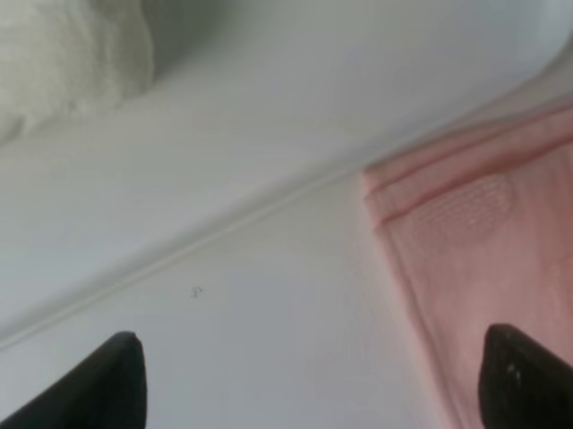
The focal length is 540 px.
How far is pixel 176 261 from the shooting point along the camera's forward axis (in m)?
0.20

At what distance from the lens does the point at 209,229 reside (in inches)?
7.75

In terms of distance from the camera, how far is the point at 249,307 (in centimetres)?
20.3

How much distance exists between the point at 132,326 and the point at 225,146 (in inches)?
2.93

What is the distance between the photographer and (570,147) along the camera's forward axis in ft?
0.67

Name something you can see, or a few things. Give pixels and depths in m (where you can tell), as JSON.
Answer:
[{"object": "flat white plastic tray", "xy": [269, 117], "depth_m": 0.191}, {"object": "fluffy cream towel", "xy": [67, 54]}, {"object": "white counter", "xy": [269, 305], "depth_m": 0.204}]

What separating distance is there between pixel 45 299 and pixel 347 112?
5.00 inches

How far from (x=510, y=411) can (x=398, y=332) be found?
117 millimetres

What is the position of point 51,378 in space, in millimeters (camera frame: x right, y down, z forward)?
(-86, 61, 201)

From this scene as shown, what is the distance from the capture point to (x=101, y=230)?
0.19 m

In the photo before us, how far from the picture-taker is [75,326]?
0.652 ft

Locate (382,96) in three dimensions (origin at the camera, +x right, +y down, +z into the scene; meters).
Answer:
(0.035, -0.041, 0.193)

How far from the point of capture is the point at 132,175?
0.627 feet

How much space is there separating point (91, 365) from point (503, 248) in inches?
6.48

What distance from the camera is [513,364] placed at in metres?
0.10
